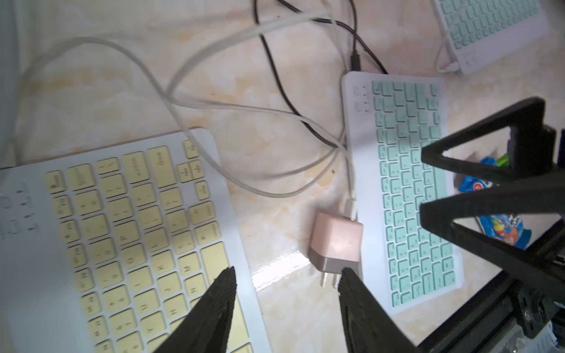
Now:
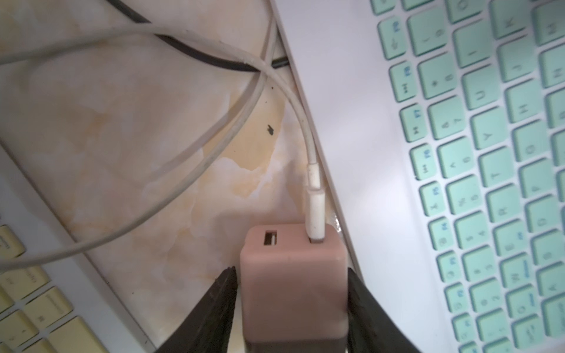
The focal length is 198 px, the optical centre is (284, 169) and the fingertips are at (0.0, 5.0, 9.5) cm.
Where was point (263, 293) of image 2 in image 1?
[335, 236]
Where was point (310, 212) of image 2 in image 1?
[352, 208]
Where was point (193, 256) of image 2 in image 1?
[285, 222]
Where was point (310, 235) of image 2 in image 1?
[350, 217]
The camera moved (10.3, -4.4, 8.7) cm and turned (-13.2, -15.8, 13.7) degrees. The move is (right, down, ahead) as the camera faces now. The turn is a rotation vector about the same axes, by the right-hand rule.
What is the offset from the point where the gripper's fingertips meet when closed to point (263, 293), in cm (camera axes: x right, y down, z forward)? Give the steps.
Match in image 1: (335, 236)
Lens distortion: small
Corrected for the turn = (335, 236) rotated by (13.2, 15.8, -13.7) degrees = (406, 172)
Disparity in x = 406 - 263 = 143 px
Pixels from centre = 406 - 284 = 122 px
Depth = (focal length · move right - pixels from centre · move ahead) / disparity = (198 · 10.3 - 122 · 8.7) / 143 = (2039.4 - 1061.4) / 143 = 978 / 143 = 6.8 cm
Right of the camera ≈ -0.7 cm
Down from the camera ≈ 4.0 cm
From the fingertips = (right, down, depth) - fingertips = (-0.7, 4.0, 6.8) - (0.0, 5.0, 9.5) = (-0.7, -1.0, -2.7) cm
Is that point where the fingertips would close? no
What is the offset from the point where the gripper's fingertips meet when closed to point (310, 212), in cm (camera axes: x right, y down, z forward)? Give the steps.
Match in image 1: (352, 208)
Lens distortion: small
Corrected for the turn = (352, 208) rotated by (13.2, 15.8, -13.7) degrees = (423, 138)
Disparity in x = 423 - 310 = 113 px
Pixels from centre = 423 - 284 = 139 px
Depth = (focal length · move right - pixels from centre · move ahead) / disparity = (198 · 10.3 - 139 · 8.7) / 113 = (2039.4 - 1209.3) / 113 = 830.1 / 113 = 7.3 cm
Right of the camera = (x - centre x) · depth / focal length = (310 - 284) · 7.3 / 198 = 1.0 cm
Down from the camera = (y - centre y) · depth / focal length = (212 - 169) · 7.3 / 198 = 1.6 cm
From the fingertips = (right, down, depth) - fingertips = (1.0, 1.6, 7.3) - (0.0, 5.0, 9.5) = (1.0, -3.4, -2.2) cm
Is that point where the fingertips would close? no
